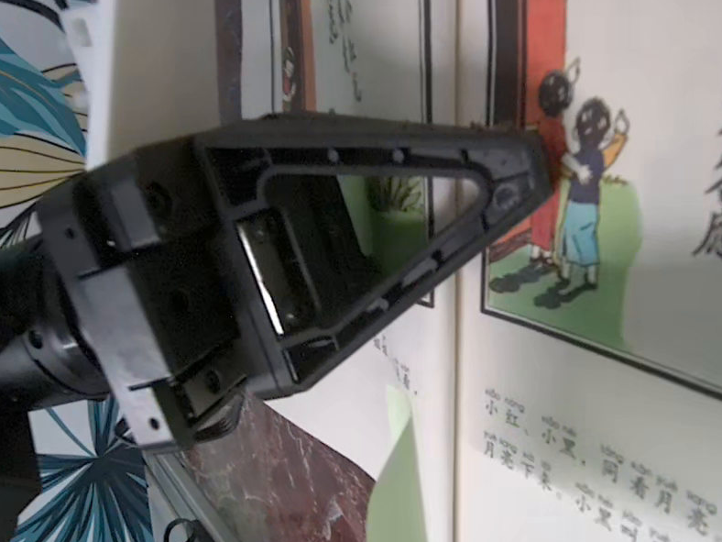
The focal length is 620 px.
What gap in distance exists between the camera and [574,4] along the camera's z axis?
138 millimetres

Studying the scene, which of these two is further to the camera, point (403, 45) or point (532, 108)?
point (403, 45)

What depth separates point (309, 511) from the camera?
1.022 ft

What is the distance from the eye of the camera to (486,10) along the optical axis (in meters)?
0.161

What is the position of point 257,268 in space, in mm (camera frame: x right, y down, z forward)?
(-25, 0, 149)

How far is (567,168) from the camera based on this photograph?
0.475ft

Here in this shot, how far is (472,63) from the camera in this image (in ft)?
0.549

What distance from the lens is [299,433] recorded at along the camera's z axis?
0.310 m

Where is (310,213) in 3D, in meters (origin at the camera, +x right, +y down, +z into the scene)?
(-0.013, -0.014, 0.165)

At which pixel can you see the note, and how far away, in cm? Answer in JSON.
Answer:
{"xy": [397, 536], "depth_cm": 10.0}

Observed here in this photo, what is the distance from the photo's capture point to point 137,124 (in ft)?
0.526

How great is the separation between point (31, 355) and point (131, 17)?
10.1 centimetres

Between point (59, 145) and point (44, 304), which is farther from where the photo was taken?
point (59, 145)

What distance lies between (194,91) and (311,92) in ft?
0.267

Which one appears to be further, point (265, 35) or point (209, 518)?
point (209, 518)

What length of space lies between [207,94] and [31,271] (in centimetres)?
7.3

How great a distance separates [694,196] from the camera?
12.0 cm

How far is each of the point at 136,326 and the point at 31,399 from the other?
0.094 meters
